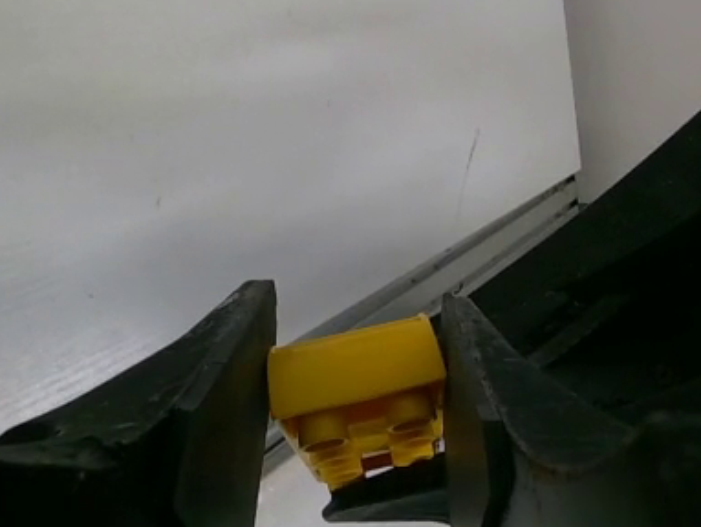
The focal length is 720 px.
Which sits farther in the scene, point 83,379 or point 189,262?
point 189,262

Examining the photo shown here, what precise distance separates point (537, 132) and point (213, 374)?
658mm

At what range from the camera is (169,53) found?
0.375 m

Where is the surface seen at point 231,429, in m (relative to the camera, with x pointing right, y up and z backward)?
(-0.017, -0.024, -0.105)

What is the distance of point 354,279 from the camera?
0.498 metres

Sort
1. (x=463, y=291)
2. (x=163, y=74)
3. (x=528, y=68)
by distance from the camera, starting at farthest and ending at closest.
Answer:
(x=528, y=68), (x=463, y=291), (x=163, y=74)

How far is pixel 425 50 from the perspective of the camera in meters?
0.551

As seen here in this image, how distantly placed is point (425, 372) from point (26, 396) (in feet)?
0.841

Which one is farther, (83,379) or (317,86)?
(317,86)

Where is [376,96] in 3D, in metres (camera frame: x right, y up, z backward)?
(0.019, 0.120, -0.508)

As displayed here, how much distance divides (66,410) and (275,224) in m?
0.355

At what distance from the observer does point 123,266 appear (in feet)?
1.188

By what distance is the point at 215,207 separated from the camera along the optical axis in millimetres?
403

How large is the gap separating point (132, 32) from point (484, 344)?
30.8 centimetres

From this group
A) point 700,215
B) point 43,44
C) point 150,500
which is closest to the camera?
point 150,500

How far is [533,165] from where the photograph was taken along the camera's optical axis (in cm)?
70.1

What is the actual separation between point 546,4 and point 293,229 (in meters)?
0.424

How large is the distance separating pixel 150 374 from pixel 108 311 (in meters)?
0.276

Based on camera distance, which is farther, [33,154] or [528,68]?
[528,68]

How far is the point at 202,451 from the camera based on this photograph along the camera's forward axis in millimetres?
89

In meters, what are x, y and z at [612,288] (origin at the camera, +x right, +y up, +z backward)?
(0.063, -0.006, -0.170)

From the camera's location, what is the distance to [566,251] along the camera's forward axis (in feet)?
0.555

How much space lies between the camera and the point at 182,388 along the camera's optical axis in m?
0.092
